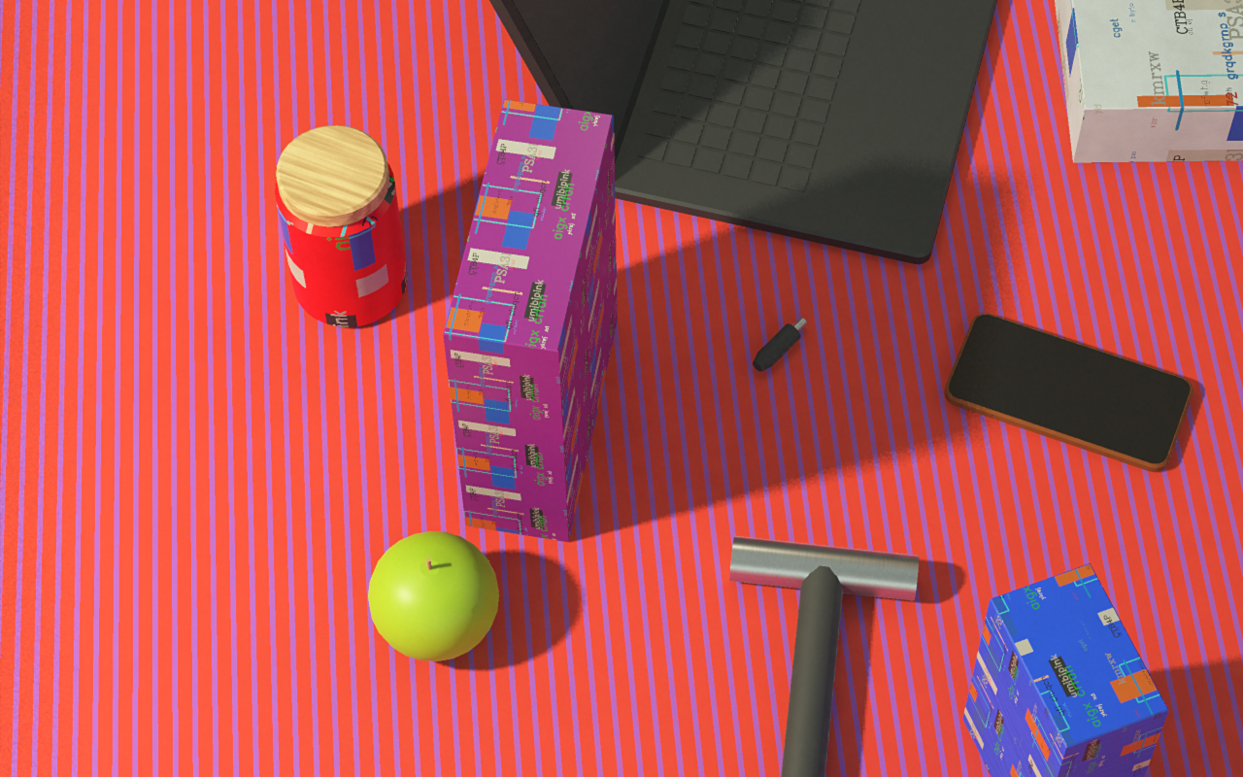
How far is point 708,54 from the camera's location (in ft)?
6.14

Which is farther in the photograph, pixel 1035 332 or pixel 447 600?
pixel 1035 332

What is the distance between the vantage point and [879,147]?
1.83m

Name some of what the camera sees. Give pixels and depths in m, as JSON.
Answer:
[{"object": "jar", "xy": [341, 225], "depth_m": 1.683}, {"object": "plug", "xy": [778, 345], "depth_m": 1.753}]

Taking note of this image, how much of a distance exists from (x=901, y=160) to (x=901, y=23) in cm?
11.3

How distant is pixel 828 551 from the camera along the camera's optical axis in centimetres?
166.2

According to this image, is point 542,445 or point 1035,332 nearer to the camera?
point 542,445

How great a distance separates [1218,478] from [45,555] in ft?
2.34

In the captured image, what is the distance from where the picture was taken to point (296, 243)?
5.595 ft

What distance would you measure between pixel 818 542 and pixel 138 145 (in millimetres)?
529

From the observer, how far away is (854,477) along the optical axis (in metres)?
1.72

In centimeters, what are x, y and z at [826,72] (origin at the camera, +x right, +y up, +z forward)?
(13.6, 20.9, 186.2)

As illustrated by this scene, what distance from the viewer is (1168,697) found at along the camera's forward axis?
64.52 inches

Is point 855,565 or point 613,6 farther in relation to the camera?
point 613,6

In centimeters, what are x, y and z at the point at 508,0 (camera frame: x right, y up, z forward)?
(-6.8, 23.3, 168.8)

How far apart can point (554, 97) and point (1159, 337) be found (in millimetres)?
409

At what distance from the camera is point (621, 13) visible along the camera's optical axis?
5.994 ft

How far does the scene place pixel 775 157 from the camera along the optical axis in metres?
1.83
